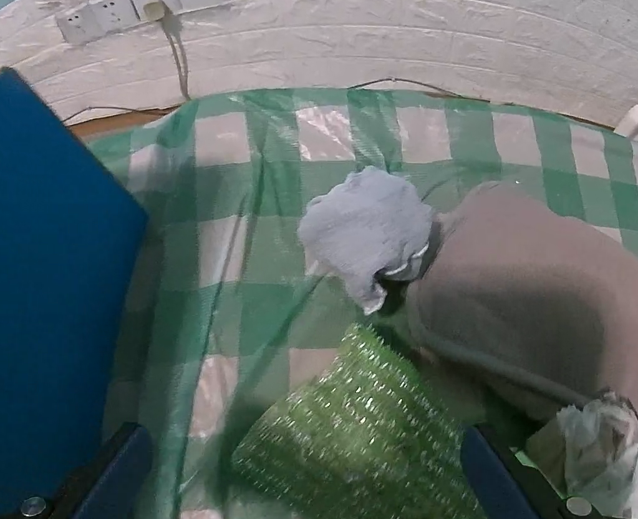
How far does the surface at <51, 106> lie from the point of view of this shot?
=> Looks like 69.9cm.
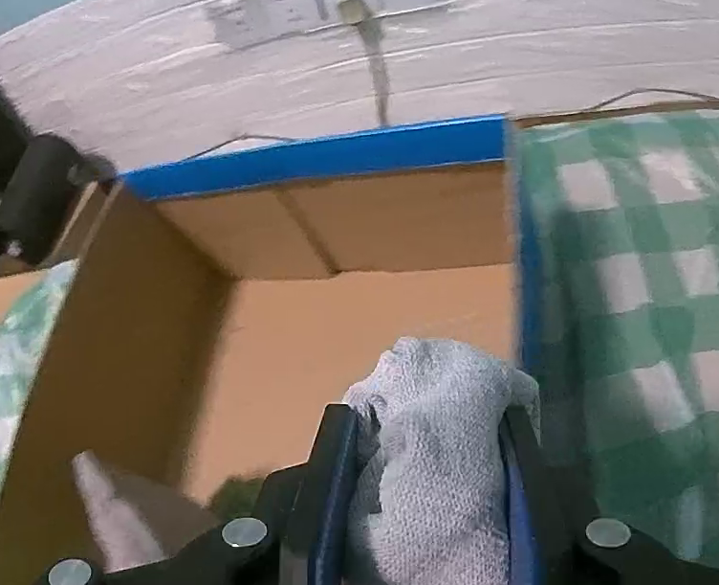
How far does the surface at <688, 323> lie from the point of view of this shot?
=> Looks like 28.0cm.
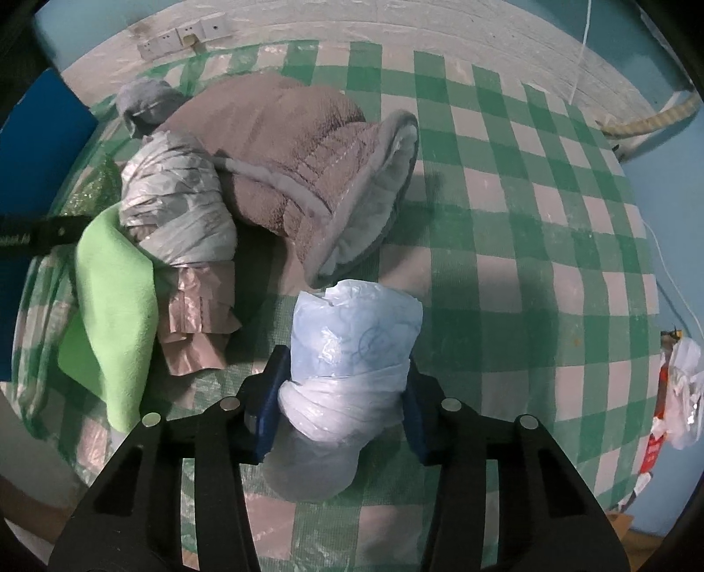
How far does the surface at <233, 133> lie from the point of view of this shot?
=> Looks like 11.9cm.
